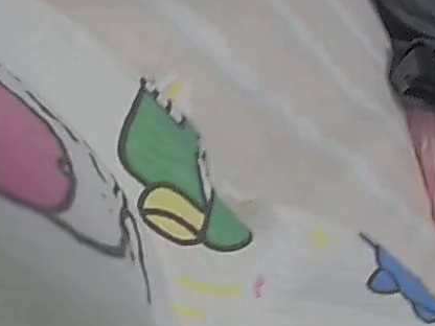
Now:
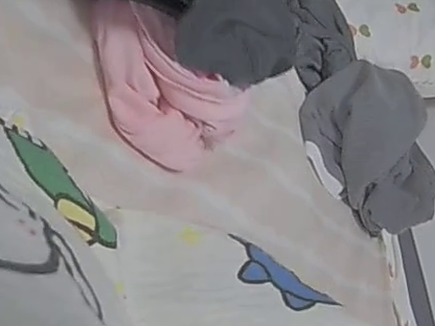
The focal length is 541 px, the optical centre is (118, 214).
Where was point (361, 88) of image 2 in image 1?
out of view
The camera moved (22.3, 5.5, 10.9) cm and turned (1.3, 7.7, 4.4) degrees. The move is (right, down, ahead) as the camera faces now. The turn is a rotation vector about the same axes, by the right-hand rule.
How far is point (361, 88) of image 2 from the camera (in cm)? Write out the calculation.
Match in image 1: out of view, so can't triangulate
Depth ≈ 71.0 cm
